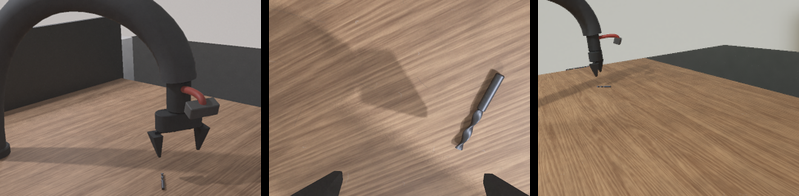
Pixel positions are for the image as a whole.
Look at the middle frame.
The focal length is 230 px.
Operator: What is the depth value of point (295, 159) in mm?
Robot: 197 mm.
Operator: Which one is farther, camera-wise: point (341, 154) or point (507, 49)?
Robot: Point (341, 154).
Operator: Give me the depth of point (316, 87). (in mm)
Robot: 175 mm.
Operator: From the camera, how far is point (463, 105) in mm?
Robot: 173 mm.
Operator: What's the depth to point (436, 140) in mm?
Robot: 184 mm.
